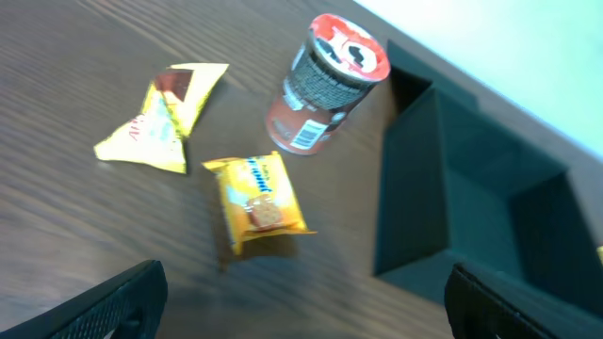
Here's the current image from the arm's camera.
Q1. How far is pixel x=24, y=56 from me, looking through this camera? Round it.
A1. 22 centimeters

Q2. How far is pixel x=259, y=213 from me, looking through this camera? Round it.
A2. 21 centimeters

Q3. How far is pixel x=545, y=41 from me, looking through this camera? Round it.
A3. 55 centimeters

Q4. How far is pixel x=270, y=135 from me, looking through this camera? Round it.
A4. 28 centimeters

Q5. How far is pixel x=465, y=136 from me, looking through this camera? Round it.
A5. 34 centimeters

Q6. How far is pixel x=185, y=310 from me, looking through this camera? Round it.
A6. 18 centimeters

